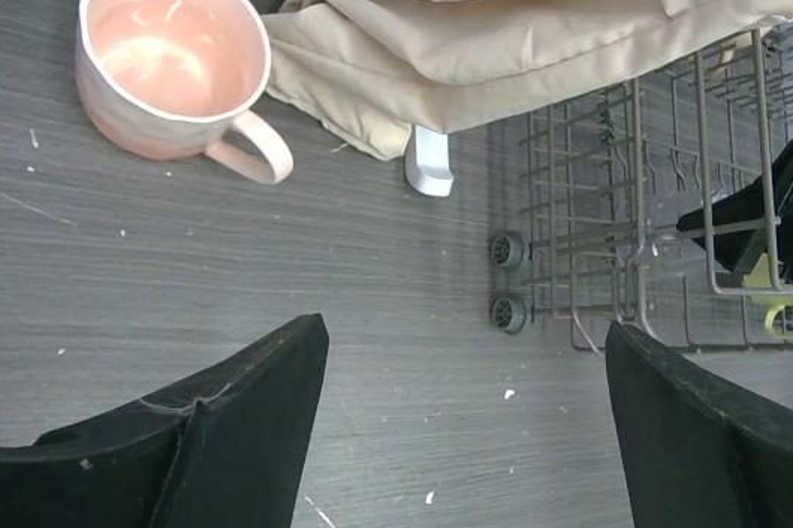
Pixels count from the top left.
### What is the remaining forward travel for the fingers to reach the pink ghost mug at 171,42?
9.7 in.

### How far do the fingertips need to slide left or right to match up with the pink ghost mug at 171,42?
7.2 in to the left.

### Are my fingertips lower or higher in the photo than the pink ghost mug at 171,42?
Lower.

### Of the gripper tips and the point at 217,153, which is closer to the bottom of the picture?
The gripper tips.

